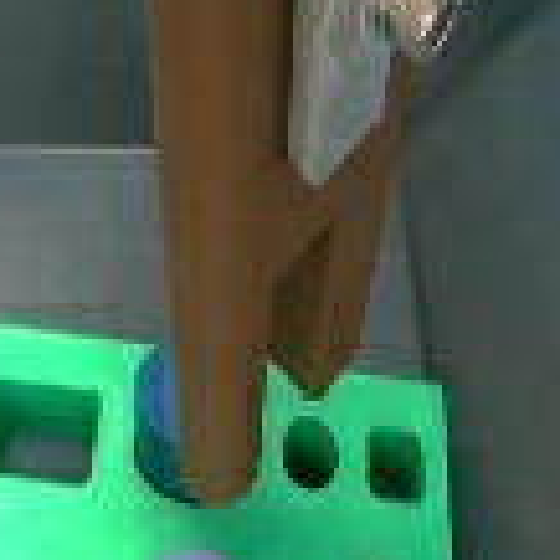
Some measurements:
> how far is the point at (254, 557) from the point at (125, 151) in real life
Estimated: 215 mm.
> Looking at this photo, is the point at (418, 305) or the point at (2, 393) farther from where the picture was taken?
The point at (418, 305) is more distant.
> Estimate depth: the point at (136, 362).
That's 379 mm.
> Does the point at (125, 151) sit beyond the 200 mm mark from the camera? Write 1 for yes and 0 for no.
1
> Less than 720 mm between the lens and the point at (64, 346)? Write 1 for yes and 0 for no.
1
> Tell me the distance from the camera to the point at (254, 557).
I'd say 351 mm.
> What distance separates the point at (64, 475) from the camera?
Roughly 395 mm from the viewpoint.
